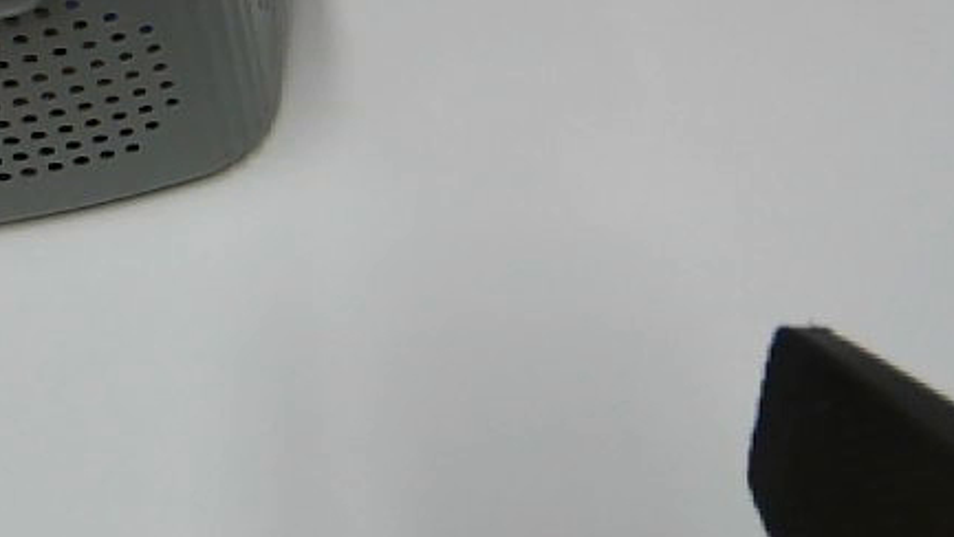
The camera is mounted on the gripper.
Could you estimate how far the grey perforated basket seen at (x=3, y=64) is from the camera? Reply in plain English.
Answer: Depth: 37.5 cm.
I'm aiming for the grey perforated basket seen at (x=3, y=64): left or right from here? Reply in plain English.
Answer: The answer is left.
